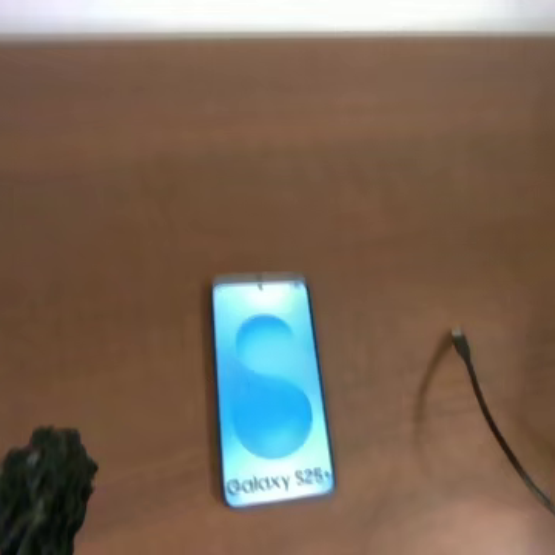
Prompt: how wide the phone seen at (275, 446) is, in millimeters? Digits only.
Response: 73

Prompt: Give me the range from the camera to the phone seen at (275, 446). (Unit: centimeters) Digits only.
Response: 33.9

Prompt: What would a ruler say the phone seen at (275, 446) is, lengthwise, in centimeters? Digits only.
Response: 16.4

